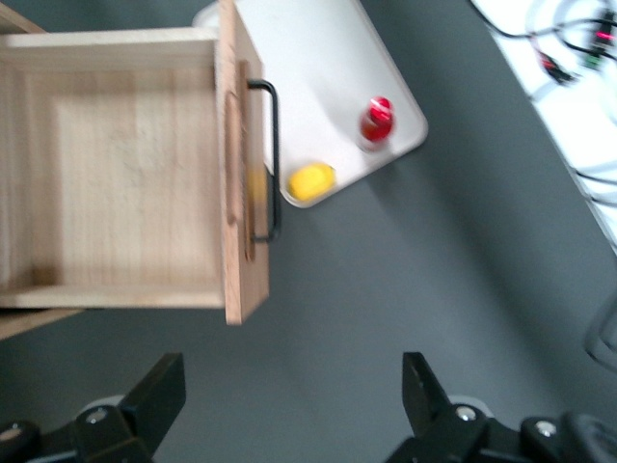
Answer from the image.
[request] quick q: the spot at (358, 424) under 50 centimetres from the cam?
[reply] No.
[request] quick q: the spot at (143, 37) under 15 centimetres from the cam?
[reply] No.
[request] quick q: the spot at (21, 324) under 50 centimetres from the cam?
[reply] Yes.
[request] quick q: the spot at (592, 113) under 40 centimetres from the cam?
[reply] No.
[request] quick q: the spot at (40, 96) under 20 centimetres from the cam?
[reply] No.
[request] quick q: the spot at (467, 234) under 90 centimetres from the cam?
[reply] Yes.
